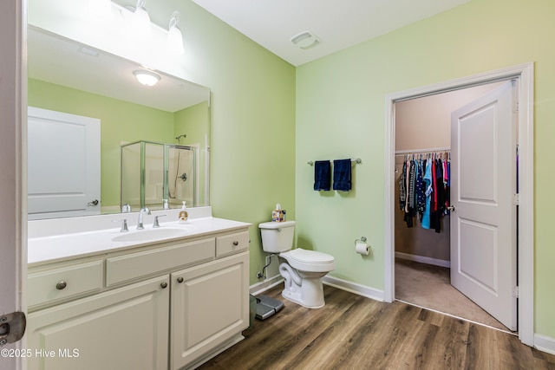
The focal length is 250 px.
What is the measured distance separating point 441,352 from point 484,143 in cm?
174

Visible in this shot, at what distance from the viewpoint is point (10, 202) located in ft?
1.47

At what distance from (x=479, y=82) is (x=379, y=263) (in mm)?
1762

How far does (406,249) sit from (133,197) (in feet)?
12.0

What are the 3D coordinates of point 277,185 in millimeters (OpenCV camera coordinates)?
(5, 10, 2855)

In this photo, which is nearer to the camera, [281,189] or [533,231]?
[533,231]

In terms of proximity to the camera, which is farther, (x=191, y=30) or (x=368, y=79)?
(x=368, y=79)

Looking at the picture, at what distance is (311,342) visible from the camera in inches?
71.0

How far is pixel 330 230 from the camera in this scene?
2811 millimetres

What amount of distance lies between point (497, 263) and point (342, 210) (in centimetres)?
133

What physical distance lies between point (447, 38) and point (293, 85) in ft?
5.16

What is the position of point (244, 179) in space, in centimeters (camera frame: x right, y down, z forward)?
(-33, -5, 247)

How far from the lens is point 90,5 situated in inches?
58.7

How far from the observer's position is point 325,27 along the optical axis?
2338mm

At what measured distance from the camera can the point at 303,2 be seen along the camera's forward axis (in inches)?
79.7

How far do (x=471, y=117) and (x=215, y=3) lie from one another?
253 centimetres

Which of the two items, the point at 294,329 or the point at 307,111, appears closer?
the point at 294,329

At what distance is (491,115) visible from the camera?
2.11m

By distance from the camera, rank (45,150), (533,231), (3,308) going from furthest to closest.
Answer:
(533,231) → (45,150) → (3,308)

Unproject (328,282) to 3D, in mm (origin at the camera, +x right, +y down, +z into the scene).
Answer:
(577, 1114, 2838)

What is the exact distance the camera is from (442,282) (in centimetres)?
285

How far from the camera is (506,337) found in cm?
183

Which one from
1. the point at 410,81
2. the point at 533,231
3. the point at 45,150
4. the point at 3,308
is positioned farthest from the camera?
the point at 410,81
